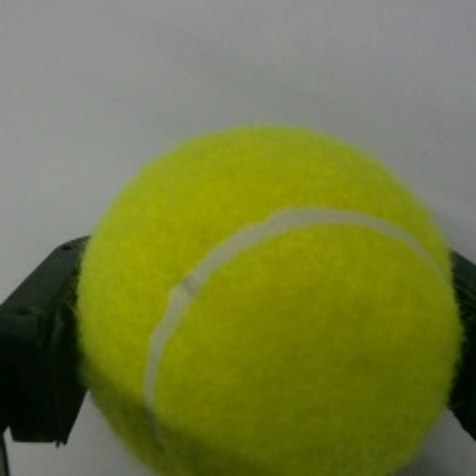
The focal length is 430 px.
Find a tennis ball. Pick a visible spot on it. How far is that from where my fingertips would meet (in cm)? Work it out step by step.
Where the fingertips would meet: at (247, 262), depth ~ 11.2 cm
Tennis ball: at (270, 332), depth ~ 5.7 cm
Ahead = object depth - fingertip depth = 5.7 - 11.2 = -5.5 cm
Right of the fingertips ~ -0.1 cm
Down from the fingertips ~ 0.6 cm
Total distance = sqrt(ahead**2 + right**2 + down**2) = sqrt((-5.5)**2 + (-0.1)**2 + 0.6**2) = 5.5 cm
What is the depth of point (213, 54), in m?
0.14
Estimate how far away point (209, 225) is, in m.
0.06
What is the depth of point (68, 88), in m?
0.14
